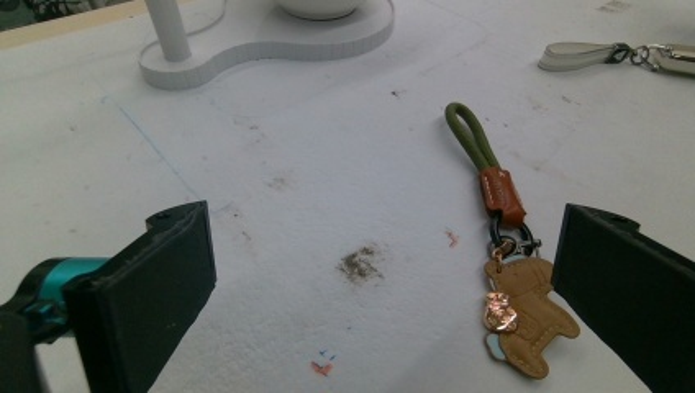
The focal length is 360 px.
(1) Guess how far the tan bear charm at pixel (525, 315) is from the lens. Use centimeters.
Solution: 16.8 cm.
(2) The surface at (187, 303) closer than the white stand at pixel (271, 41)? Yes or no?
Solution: Yes.
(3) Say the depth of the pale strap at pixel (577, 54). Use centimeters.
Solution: 31.8 cm.
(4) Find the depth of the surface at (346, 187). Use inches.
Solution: 8.8 in.
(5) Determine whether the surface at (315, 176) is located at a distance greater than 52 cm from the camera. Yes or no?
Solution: No.
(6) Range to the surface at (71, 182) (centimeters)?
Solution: 21.4 cm.
